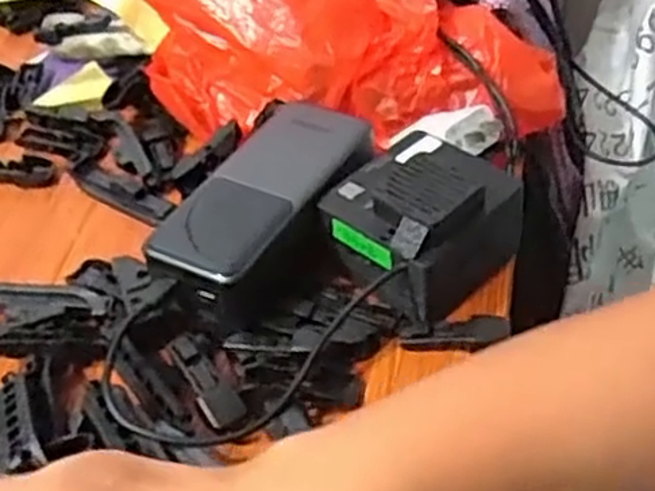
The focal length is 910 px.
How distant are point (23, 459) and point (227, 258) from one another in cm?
11.5

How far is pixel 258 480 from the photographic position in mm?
285

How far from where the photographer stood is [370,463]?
0.929 ft

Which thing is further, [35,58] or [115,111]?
[35,58]

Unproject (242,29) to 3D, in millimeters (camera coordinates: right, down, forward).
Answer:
(-46, -120, 506)

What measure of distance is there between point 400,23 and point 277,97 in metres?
0.081

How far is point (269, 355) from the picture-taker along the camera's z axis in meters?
0.411

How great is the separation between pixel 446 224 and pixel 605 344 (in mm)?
121

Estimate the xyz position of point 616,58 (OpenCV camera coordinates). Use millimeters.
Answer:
(220, -143, 667)

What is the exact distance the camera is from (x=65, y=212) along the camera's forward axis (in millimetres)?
521

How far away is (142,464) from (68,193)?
271 millimetres

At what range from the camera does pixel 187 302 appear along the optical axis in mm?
429

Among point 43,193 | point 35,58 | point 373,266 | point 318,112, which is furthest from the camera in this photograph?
point 35,58

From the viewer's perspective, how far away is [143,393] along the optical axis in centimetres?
41.2

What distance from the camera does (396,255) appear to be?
0.409 metres

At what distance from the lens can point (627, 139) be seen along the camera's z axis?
2.073 feet

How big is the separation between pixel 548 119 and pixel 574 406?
0.268 m

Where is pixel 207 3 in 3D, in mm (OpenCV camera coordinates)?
(-66, -135, 511)

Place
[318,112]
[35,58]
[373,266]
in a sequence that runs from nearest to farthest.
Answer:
[373,266] → [318,112] → [35,58]

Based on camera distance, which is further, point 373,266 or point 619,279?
point 619,279

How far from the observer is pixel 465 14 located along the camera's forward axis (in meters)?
0.524

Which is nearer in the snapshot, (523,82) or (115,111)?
(523,82)

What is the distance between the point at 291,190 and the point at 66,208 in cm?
15.4
